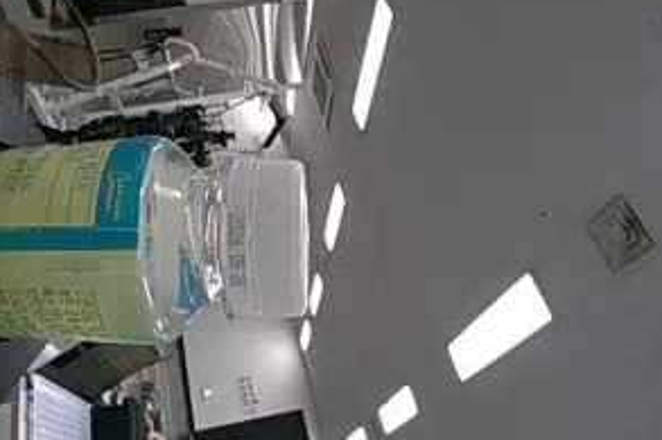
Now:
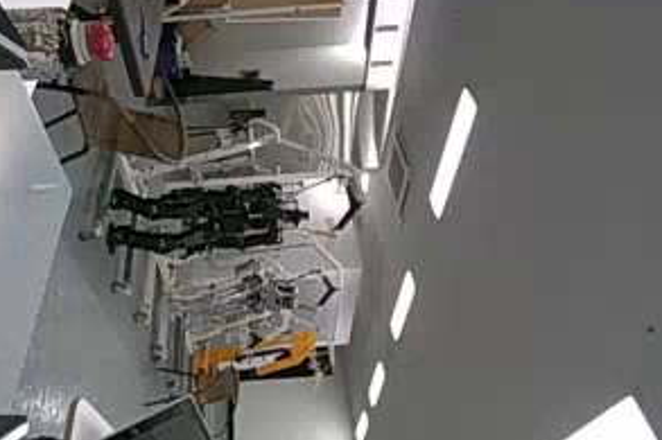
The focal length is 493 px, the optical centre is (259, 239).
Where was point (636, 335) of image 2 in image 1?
[533, 220]
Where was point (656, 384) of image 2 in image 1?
[547, 261]
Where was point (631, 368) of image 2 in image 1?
[527, 251]
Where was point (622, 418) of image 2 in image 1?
[522, 292]
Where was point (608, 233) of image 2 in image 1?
[511, 130]
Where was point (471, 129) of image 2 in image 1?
[388, 36]
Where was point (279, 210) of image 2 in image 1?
[204, 133]
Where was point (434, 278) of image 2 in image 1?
[362, 188]
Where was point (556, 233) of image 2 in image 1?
[467, 134]
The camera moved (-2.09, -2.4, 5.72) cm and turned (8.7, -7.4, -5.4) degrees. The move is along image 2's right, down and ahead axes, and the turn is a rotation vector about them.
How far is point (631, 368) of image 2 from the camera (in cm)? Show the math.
Same point in image 1: (527, 251)
Lens distortion: small
Without the rotation = (527, 251) rotated by (-8.7, 7.4, 5.4) degrees = (617, 362)
Parallax in x = 617 - 631 = -14 px
Pixels from centre = 617 - 259 = 358 px
Depth = (focal length × move right - pixels from centre × move ahead) / parallax = (493 × (-2.09) - 358 × 5.72) / (-14) = (-1030.37 - 2047.76) / (-14) = -3078.13 / (-14) = 219.9 cm
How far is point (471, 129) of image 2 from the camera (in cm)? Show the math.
Same point in image 1: (388, 36)
Lens distortion: small
Without the rotation = (388, 36) rotated by (-8.7, 7.4, 5.4) degrees = (466, 128)
Parallax in x = 466 - 471 = -5 px, too small to triangulate
Depth by eye ≈ 371.9 cm
